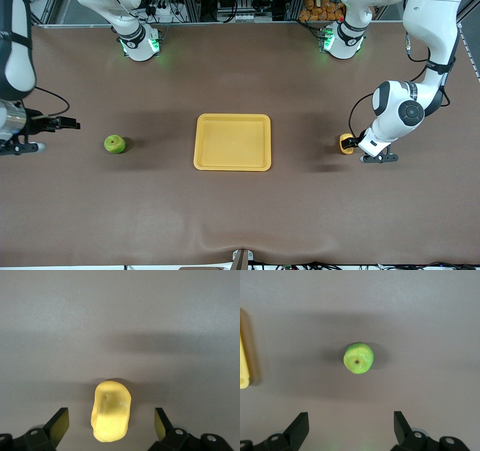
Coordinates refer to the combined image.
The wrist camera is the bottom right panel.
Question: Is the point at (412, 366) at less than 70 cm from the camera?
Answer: Yes

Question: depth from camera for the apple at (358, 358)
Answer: 35.8 cm

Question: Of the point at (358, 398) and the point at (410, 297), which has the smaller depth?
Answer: The point at (410, 297)

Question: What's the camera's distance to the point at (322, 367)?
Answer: 45.6 cm

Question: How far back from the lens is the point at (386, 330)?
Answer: 39.3 cm

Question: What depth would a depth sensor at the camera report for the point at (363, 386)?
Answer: 46.3 cm

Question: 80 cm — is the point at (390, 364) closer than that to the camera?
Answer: Yes

